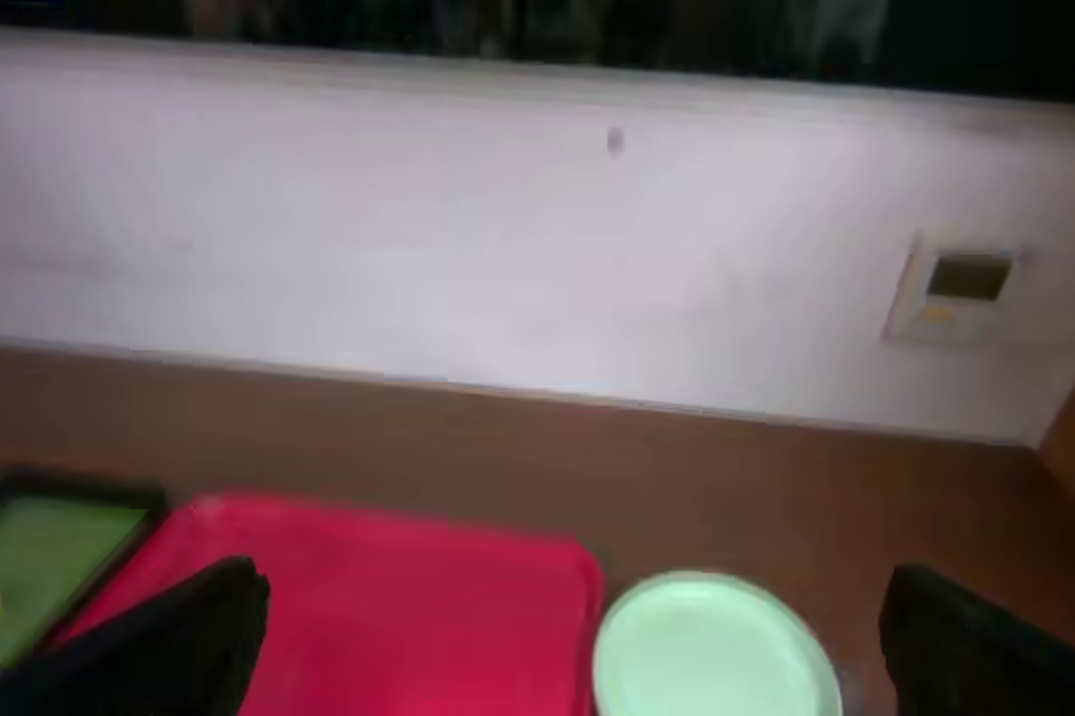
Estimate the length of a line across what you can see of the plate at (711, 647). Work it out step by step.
True size ≈ 18.5 cm
Opposite edges: (596, 643), (821, 643)
Size in the image = 821 - 596 = 225 px
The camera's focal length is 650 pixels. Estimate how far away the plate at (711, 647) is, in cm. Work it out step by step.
Depth = focal length * true size / size in the image = 650 * 18.5 / 225 = 53.4 cm
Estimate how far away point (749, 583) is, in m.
0.611
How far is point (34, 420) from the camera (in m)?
0.753
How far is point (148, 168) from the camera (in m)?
0.761
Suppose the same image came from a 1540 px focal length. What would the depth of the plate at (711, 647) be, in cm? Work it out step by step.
Depth = focal length * true size / size in the image = 1540 * 18.5 / 225 = 126.6 cm
